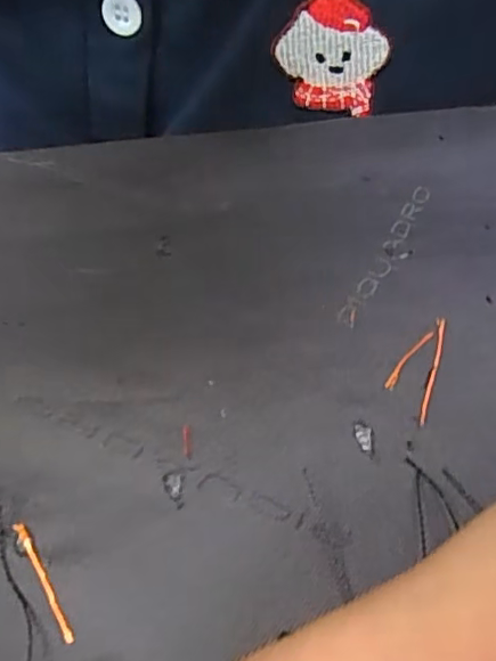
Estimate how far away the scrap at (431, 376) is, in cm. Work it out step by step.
Edge pixels: (444, 318), (419, 426)
True span: about 2.1 cm
Span in the image = sqrt((444 - 419)^2 + (426 - 318)^2) = 111 px
Focal length: about 640 px
Depth = focal length * true span / span in the image = 640 * 2.1 / 111 = 12.1 cm
